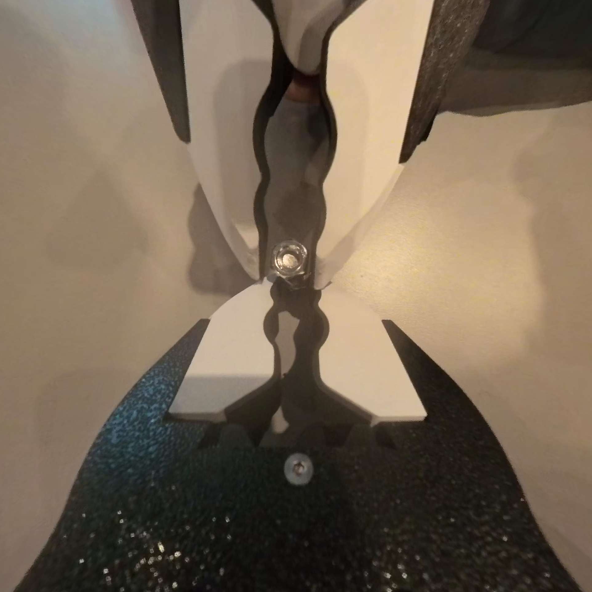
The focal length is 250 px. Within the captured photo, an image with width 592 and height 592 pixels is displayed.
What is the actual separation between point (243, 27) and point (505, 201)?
16.3 cm

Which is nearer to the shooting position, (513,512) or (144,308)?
(513,512)

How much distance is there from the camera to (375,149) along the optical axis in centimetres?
8.0

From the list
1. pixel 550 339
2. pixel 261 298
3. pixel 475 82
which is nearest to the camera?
pixel 261 298

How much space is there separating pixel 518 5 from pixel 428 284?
0.511ft

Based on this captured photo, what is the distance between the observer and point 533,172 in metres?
0.152

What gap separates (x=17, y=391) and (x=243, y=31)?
21.2 cm

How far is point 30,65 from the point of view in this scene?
191 mm

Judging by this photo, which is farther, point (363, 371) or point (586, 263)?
point (586, 263)

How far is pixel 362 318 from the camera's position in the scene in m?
0.096

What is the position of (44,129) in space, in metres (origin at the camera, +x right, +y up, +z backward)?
(-0.180, 0.120, -0.179)

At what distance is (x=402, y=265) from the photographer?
0.147m

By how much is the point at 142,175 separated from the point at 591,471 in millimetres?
304

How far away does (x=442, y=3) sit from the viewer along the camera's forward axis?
65 mm

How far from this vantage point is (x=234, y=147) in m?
0.084

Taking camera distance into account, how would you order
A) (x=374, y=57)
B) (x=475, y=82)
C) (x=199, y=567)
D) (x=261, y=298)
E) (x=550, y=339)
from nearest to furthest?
1. (x=199, y=567)
2. (x=374, y=57)
3. (x=261, y=298)
4. (x=550, y=339)
5. (x=475, y=82)

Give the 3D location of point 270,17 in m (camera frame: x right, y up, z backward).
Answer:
(-0.007, 0.078, -0.070)

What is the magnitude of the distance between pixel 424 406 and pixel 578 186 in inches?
7.25

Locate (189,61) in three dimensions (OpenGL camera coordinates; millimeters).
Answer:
(-32, 70, -75)

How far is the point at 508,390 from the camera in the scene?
0.131 m

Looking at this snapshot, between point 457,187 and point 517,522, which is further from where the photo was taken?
point 457,187

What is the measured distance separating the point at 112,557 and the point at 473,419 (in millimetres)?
78

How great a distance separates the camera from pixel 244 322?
9.3 centimetres
